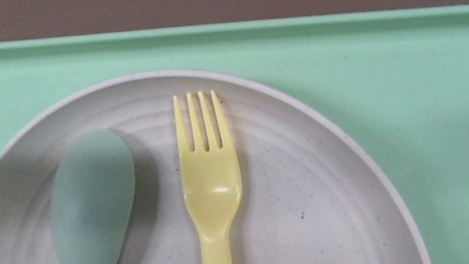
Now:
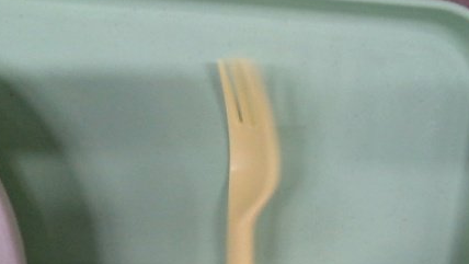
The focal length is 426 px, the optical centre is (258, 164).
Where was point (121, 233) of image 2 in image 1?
[450, 250]
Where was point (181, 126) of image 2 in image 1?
out of view
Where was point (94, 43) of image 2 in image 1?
[415, 74]
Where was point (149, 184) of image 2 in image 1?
out of view
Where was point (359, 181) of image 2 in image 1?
out of view
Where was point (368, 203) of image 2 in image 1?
out of view
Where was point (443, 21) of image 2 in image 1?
out of view
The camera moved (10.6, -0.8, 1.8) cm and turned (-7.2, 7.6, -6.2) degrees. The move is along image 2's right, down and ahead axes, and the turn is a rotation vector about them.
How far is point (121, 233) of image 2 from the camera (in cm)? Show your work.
Match in image 1: (450, 250)
Lens distortion: small
Corrected for the turn = (450, 250) rotated by (7.2, -7.6, 6.2) degrees = (376, 209)
Disparity in x = 376 - 121 = 255 px
Pixels from centre = 376 - 258 = 118 px
Depth = (focal length * move right - pixels from centre * move ahead) / disparity = (426 * 10.6 - 118 * 1.8) / 255 = (4515.6 - 212.4) / 255 = 4303.2 / 255 = 16.9 cm
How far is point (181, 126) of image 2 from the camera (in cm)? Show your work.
Match in image 1: out of view, so can't triangulate
Depth by eye: about 16.1 cm
